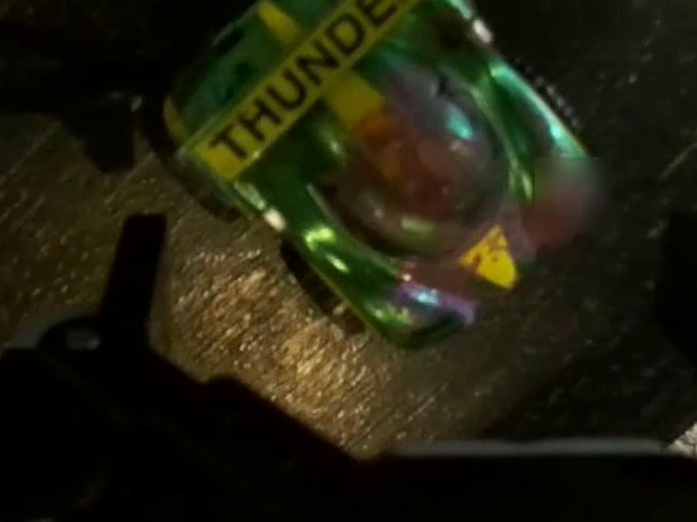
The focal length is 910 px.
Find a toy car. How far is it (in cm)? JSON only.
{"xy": [364, 117], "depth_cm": 14.1}
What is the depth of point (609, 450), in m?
0.097
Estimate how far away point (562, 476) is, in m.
0.092
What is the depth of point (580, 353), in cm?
21.0
